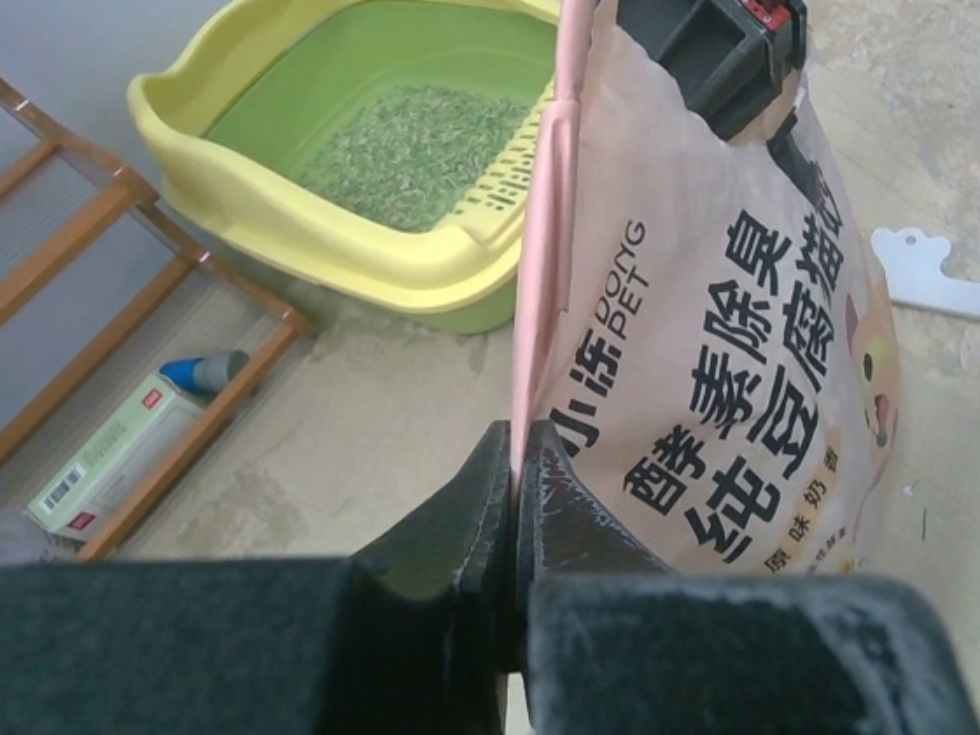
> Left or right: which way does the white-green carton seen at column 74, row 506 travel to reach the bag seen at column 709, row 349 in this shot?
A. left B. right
B
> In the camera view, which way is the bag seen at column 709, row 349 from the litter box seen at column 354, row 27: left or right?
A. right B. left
A
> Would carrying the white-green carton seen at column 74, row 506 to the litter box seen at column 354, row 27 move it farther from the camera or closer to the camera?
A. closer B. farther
B
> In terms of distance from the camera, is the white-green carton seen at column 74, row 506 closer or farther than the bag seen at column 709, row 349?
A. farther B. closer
A
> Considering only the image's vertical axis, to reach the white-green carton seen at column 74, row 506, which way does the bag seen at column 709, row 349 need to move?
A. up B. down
B
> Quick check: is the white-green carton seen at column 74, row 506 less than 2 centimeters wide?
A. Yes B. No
B
